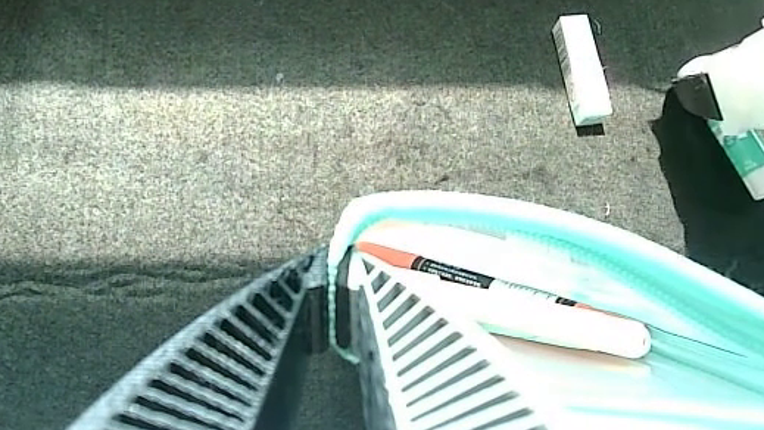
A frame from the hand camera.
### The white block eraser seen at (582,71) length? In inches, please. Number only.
2.4

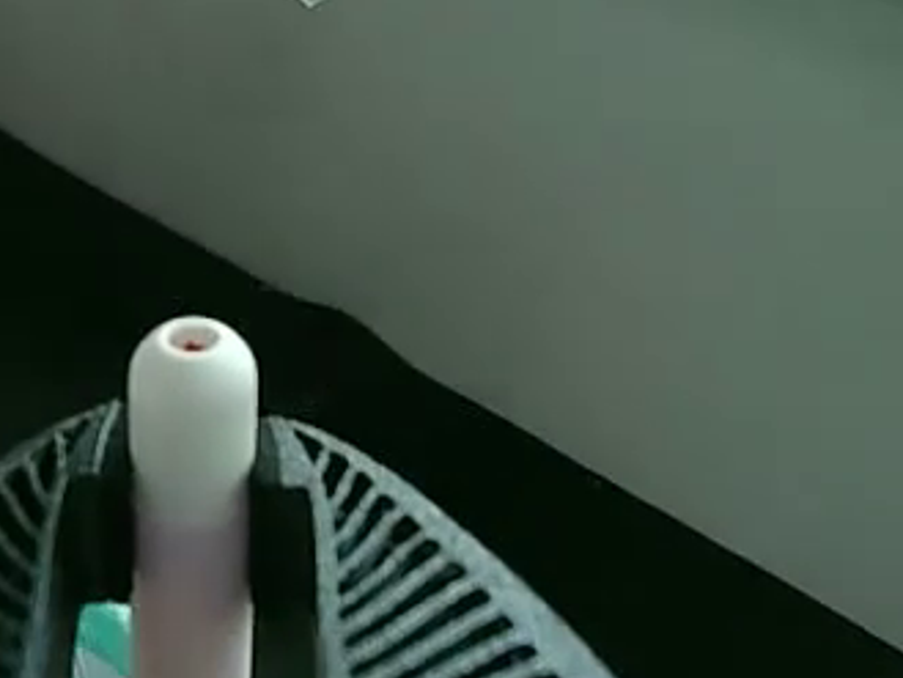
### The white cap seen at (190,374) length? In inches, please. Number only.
0.8

